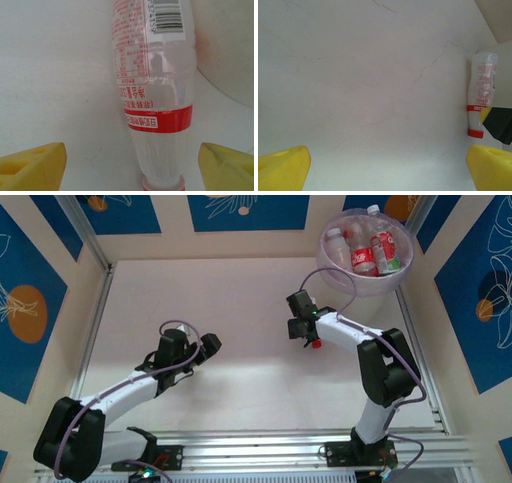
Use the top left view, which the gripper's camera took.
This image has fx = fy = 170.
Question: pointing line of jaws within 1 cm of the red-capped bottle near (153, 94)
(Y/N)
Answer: N

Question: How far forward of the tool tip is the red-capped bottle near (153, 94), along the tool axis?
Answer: roughly 1.8 cm

